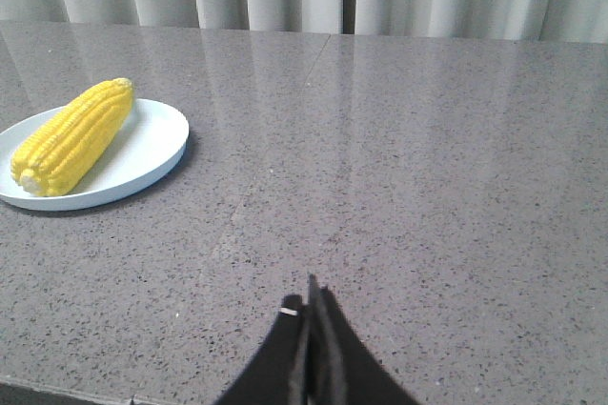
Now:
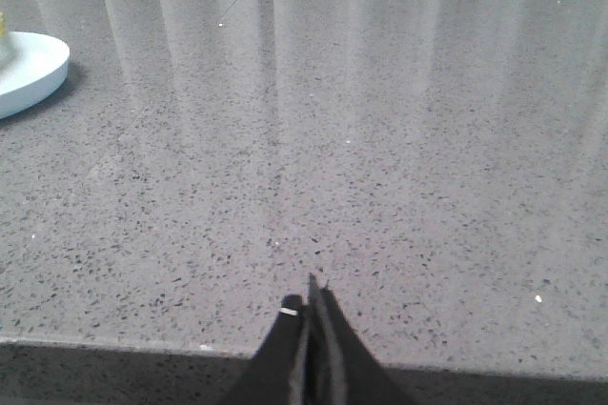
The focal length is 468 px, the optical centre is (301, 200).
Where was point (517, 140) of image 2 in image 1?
[577, 244]
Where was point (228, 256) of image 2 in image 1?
hidden
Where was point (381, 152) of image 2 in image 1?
[451, 249]
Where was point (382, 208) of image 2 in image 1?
[449, 311]
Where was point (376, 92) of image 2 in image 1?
[449, 177]
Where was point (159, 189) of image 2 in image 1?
[266, 274]
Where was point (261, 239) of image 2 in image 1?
hidden
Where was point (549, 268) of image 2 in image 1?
[588, 388]
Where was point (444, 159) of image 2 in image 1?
[507, 261]
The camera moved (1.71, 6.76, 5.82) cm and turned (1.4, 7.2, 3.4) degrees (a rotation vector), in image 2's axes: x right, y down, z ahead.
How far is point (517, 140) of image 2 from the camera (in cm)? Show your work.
In image 1: (577, 244)
Lens distortion: small
With the camera's turn undone = (577, 244) rotated by (-1.4, -7.2, -3.4) degrees = (506, 239)
Shift in y = 239 − 140 = 99 px
Pixels from centre = 239 − 200 = 39 px
Depth = (focal length × move down − pixels from centre × move ahead) ÷ shift = (468 × 6.76 − 39 × 5.82) ÷ 99 = (3163.68 − 226.98) ÷ 99 = 2936.7 ÷ 99 = 29.7 cm
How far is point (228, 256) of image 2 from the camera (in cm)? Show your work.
In image 1: hidden, so can't triangulate
Depth by eye ≈ 21.2 cm
